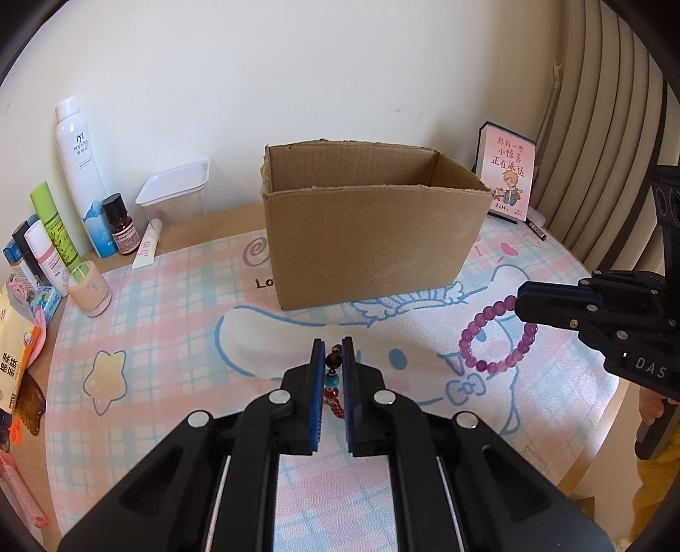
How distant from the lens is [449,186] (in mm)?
232

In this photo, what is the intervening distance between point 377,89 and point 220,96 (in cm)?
22.6

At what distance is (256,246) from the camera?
0.286m

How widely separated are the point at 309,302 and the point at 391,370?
9.0cm

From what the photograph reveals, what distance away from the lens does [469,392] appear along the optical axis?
0.178 meters

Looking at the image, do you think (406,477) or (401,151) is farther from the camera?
(401,151)

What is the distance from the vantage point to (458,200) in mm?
171

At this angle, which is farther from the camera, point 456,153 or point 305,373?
point 456,153

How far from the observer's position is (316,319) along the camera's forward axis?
224 millimetres

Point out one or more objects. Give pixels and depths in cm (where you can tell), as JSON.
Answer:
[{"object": "dark red bead bracelet", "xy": [334, 382]}, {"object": "clear plastic tub", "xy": [179, 200]}, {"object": "pink calendar card", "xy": [508, 170], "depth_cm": 33.2}, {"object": "pink cup", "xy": [92, 293]}, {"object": "open brown cardboard box", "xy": [374, 238], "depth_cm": 18.4}]

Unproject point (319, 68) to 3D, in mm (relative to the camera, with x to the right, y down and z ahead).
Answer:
(-22, -294, 264)

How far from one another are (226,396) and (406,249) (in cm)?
17.8

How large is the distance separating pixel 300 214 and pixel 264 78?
25.4 cm

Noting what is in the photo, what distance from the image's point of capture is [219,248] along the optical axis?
281 mm

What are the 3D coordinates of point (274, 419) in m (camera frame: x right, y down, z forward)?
(-0.019, 0.041, 0.071)

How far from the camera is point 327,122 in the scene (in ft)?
1.073

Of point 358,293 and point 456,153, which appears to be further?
point 456,153

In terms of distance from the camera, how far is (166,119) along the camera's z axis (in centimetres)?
23.3
